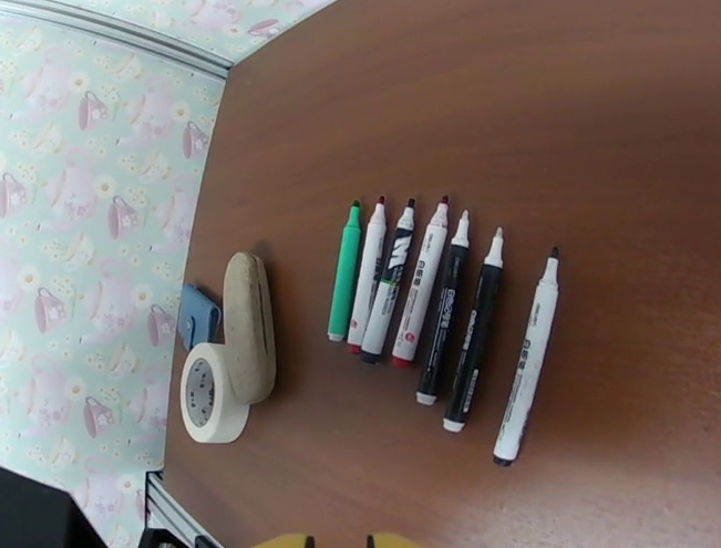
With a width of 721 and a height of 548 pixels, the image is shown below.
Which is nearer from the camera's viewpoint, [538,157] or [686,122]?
[686,122]

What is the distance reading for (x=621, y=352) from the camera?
238 mm

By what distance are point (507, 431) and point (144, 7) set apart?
0.744 metres

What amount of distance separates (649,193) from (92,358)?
0.732 m

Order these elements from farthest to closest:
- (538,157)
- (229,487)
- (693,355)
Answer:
1. (229,487)
2. (538,157)
3. (693,355)

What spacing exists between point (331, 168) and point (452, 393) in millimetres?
260

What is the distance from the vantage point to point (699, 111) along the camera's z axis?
0.216m

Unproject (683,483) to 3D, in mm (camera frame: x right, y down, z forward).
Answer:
(182, 111, 189)

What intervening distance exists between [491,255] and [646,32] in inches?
8.23

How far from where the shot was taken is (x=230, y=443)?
0.510 metres

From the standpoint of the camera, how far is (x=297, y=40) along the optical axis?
57.7cm

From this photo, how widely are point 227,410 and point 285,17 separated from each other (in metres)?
0.559

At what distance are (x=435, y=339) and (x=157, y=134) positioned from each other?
61.2cm

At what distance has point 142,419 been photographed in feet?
2.245

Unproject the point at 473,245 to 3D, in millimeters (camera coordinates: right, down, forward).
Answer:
(80, -21, 328)

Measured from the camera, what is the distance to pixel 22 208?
0.549m

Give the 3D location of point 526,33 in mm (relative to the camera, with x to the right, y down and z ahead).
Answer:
(134, -197, 320)

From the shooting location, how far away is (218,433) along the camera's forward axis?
476 millimetres

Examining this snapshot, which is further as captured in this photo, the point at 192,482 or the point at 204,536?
the point at 192,482

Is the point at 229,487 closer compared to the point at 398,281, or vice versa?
the point at 398,281

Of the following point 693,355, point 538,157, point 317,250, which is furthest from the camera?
point 317,250

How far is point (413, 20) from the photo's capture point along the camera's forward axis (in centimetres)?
41.8

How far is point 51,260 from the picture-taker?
0.586 metres
